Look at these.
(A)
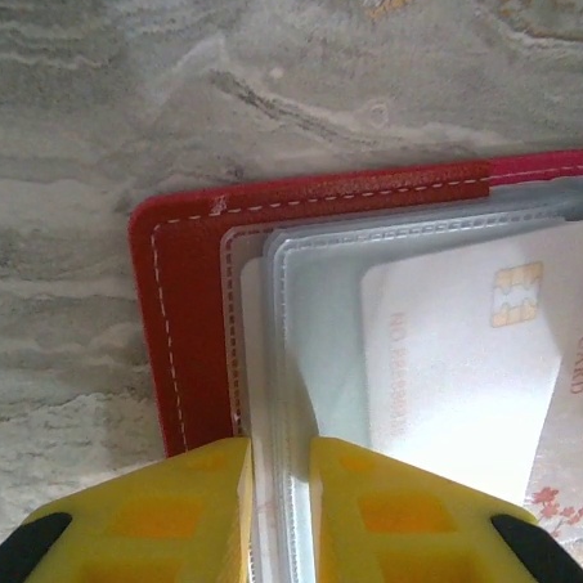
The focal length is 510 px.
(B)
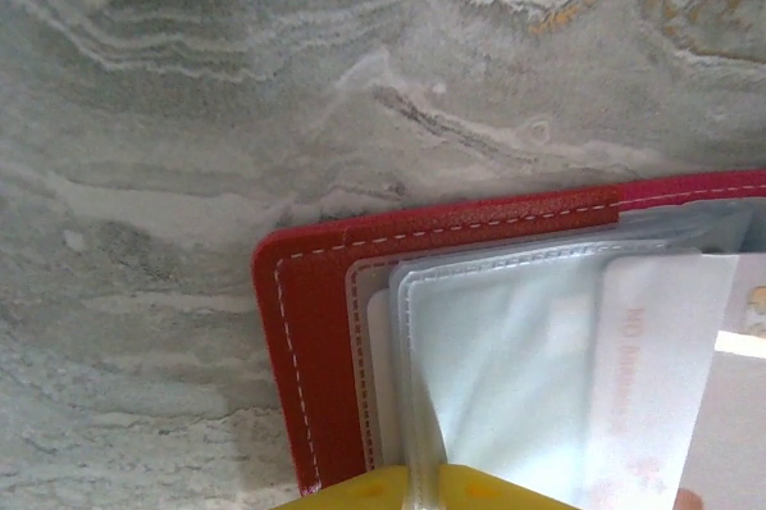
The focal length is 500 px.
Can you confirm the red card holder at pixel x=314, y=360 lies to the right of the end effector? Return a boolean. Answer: False
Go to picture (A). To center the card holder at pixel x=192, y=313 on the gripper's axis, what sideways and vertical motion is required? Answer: Left by 1.4 cm, up by 3.2 cm.
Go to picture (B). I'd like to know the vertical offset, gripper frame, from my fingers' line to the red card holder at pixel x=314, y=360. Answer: Up by 2.9 cm.
